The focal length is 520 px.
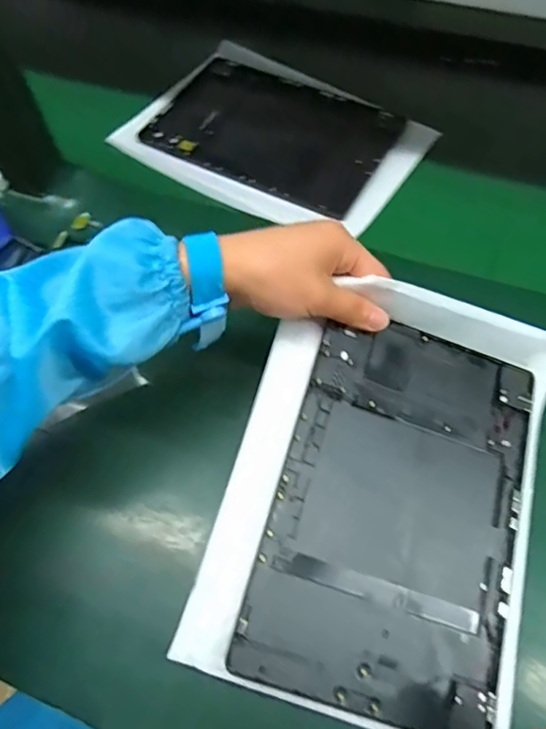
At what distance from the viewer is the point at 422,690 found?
0.297 metres

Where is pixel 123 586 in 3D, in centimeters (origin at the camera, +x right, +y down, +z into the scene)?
(-10.0, 14.8, 34.8)

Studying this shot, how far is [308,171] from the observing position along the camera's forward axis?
514 millimetres

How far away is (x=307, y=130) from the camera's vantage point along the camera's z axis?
1.772 ft

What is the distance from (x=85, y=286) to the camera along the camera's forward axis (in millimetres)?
271

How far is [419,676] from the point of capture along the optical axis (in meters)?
0.300

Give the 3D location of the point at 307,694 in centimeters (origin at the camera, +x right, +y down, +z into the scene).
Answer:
(1.9, 18.2, 28.8)

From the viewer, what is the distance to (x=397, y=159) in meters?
0.506

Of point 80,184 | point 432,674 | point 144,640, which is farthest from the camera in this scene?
point 80,184

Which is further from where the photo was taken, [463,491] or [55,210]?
[55,210]

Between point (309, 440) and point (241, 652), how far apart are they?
0.126m

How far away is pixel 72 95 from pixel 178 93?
11.0cm

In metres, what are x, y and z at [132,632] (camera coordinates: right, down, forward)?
(-0.090, 0.173, 0.335)

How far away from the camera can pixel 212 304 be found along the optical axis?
12.24 inches

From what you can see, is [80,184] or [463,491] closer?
[463,491]

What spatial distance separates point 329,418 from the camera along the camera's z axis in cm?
33.8

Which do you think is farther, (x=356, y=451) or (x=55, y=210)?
(x=55, y=210)

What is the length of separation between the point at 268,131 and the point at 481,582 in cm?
45.6

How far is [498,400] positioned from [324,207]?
0.758 feet

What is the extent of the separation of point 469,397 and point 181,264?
215 mm

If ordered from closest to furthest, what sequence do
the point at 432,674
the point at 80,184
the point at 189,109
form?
the point at 432,674 < the point at 80,184 < the point at 189,109

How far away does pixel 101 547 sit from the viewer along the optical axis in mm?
359

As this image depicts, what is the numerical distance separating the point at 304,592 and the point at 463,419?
0.509 ft
